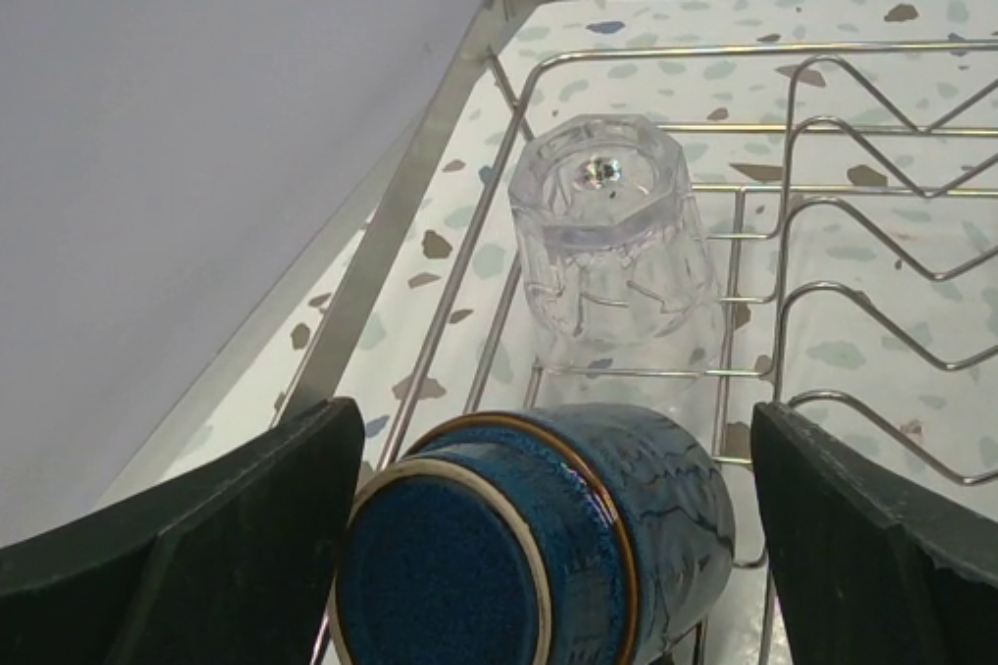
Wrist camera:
What is the distance between the camera and the dark blue mug? Report lengths in cm. That's 10.0 centimetres.
